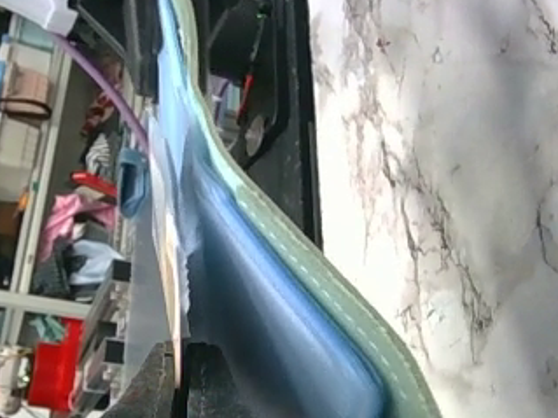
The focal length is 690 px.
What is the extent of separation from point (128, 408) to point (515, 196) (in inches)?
7.08

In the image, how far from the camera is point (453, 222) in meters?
0.27

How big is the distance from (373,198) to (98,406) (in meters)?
0.82

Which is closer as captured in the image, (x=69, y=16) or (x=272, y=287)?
(x=272, y=287)

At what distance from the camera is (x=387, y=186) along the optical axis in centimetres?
32.7

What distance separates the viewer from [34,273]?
2160mm

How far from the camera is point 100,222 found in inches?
90.90

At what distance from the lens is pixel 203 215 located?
142mm

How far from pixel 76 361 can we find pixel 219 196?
105.1cm

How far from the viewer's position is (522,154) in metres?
0.24

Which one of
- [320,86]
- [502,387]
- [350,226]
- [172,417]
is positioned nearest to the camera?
[172,417]

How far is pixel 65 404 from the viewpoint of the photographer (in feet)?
3.53

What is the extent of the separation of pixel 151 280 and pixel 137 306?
6.7cm

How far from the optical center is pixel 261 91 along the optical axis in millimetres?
510

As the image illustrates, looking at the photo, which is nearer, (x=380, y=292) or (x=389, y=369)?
(x=389, y=369)

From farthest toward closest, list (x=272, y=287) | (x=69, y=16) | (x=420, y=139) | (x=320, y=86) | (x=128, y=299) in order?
(x=128, y=299) → (x=69, y=16) → (x=320, y=86) → (x=420, y=139) → (x=272, y=287)

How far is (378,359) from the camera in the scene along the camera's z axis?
0.10 meters

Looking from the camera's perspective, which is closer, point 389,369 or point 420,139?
point 389,369

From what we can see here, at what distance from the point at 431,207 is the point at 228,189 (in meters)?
0.17

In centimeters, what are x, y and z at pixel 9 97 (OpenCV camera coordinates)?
(-96.8, -40.2, 242.7)

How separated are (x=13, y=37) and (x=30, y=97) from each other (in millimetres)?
313

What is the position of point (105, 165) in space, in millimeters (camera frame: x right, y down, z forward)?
(-645, -161, 2531)

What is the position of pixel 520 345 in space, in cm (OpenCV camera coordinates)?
(7.7, 4.4, 22.4)
